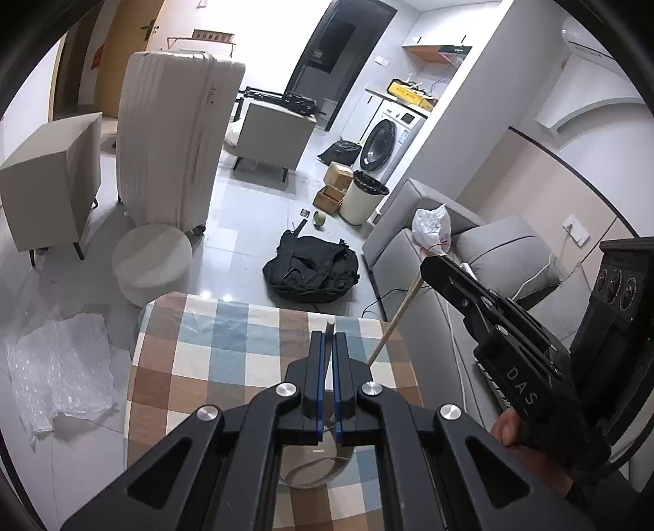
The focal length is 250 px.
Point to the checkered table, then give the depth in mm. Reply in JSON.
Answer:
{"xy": [196, 351], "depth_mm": 375}

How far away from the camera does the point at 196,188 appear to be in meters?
0.769

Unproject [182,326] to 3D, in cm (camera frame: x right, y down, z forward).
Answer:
(-25.6, 8.4, 39.0)

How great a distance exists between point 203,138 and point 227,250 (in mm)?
502

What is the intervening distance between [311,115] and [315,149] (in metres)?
1.076

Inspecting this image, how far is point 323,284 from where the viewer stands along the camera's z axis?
0.993 metres

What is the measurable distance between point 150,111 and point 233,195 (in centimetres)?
84.5

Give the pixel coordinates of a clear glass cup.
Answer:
[315,470]

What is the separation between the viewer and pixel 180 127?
53.7 cm

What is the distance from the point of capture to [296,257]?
3.449ft

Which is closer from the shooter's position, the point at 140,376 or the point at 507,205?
the point at 140,376

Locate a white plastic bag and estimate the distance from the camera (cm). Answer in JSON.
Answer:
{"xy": [431, 227], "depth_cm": 94.8}

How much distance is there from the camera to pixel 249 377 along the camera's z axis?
1.278 feet

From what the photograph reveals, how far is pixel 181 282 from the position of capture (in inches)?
26.33

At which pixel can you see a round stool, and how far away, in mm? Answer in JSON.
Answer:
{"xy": [153, 257], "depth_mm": 621}

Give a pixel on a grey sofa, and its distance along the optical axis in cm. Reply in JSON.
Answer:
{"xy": [442, 311], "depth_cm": 77.9}

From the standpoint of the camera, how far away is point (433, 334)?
30.85 inches

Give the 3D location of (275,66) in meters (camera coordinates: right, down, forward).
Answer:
(-0.489, -2.043, 1.746)

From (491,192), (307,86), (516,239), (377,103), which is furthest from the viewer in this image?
(307,86)

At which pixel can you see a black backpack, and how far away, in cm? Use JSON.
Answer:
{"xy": [313, 270], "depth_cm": 103.4}

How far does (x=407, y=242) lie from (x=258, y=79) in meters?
2.189

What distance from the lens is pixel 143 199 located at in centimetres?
64.9

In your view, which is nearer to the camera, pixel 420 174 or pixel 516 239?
pixel 516 239
